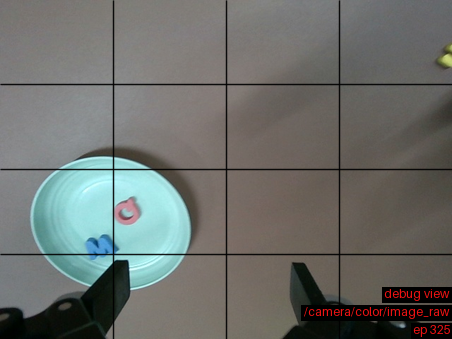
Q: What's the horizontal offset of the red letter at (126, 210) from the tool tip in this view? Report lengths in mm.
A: 125mm left.
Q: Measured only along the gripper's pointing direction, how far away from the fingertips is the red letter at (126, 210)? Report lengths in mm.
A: I'd say 198mm.
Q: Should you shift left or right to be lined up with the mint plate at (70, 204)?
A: Left, I think.
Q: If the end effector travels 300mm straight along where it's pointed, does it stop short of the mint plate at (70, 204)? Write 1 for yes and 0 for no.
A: 0
